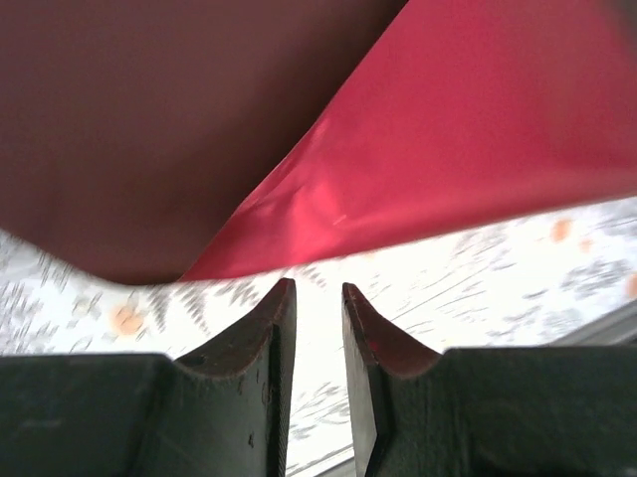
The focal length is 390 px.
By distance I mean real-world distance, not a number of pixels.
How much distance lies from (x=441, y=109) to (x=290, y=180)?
0.100m

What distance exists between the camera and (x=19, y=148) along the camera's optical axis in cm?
16.8

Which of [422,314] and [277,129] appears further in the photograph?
[422,314]

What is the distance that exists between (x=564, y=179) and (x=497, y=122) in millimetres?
101

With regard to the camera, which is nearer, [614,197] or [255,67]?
[255,67]

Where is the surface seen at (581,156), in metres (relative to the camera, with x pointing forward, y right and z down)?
(0.303, 0.210, -0.065)

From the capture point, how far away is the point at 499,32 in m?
0.233

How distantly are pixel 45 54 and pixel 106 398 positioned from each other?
192 millimetres

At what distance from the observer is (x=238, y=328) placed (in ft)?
0.318

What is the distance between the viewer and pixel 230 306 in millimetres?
218

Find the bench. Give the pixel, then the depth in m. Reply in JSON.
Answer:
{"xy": [519, 278], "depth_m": 0.315}

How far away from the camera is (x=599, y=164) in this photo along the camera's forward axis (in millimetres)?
316

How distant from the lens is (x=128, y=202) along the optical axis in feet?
0.619

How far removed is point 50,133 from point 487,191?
0.803 feet

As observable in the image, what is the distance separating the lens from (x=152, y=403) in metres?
0.032

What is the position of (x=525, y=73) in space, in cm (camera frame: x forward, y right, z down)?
(24.9, 13.5, -10.7)

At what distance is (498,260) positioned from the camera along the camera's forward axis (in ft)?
0.990

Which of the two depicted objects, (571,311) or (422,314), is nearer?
(422,314)
